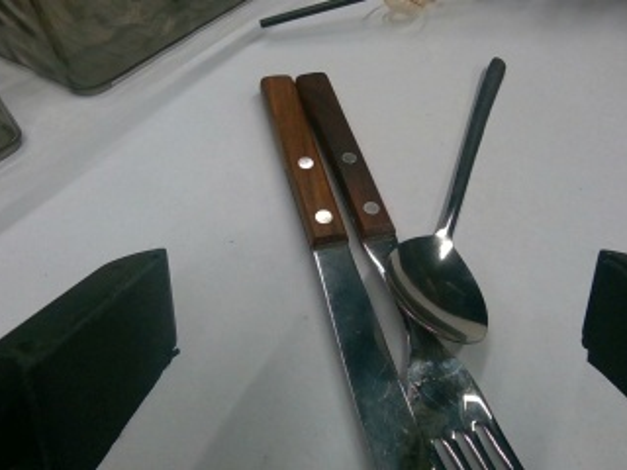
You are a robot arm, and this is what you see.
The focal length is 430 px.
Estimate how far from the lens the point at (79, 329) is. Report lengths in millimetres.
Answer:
61 mm
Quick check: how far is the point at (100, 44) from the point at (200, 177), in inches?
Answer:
3.1 in
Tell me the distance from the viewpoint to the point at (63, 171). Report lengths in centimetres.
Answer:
17.2 cm
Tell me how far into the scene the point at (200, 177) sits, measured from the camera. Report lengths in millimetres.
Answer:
173 mm
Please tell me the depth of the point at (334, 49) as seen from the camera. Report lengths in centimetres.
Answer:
23.5 cm
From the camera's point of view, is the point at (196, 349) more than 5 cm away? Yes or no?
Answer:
yes
